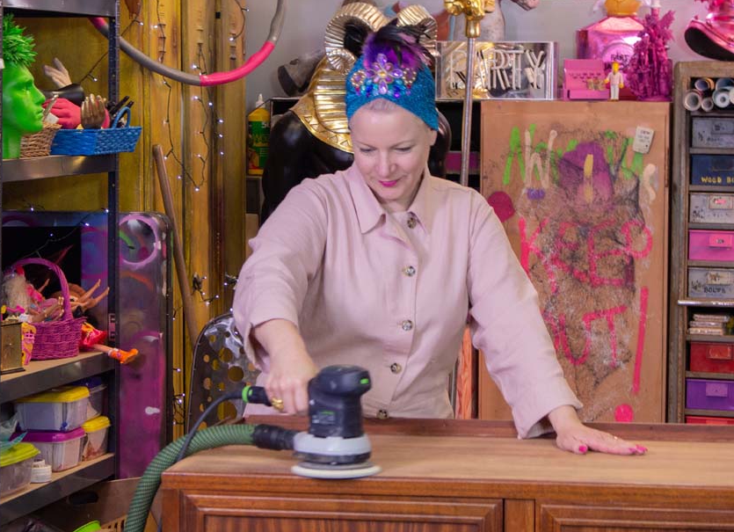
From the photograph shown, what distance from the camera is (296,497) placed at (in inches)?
60.8

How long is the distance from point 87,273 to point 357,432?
2.14 meters

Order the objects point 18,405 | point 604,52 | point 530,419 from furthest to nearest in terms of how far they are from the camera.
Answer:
point 604,52 → point 18,405 → point 530,419

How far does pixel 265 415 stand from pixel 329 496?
1.65 feet

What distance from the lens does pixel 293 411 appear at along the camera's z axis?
1639mm

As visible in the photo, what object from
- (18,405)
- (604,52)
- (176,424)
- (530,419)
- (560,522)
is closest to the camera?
(560,522)

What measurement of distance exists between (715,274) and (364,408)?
2.86 m

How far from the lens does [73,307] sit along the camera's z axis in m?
3.44

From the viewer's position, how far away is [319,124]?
4.20m

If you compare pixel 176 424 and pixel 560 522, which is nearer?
pixel 560 522

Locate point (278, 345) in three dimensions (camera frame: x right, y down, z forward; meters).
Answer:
(-0.13, 0.11, 1.74)

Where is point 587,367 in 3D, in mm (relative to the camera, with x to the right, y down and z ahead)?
(864, 396, 4723)

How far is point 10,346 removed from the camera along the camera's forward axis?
119 inches

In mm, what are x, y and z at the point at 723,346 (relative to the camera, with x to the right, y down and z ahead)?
(1387, 312, 4699)

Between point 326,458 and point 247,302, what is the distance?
0.42 metres

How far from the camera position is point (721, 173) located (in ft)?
15.3

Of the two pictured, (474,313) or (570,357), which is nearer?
(474,313)

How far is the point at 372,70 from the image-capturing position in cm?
205

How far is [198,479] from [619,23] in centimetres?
384

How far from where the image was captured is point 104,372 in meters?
3.53

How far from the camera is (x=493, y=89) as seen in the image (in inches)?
190

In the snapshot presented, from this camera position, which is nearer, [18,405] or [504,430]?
[504,430]

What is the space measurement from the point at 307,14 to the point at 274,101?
0.70 m
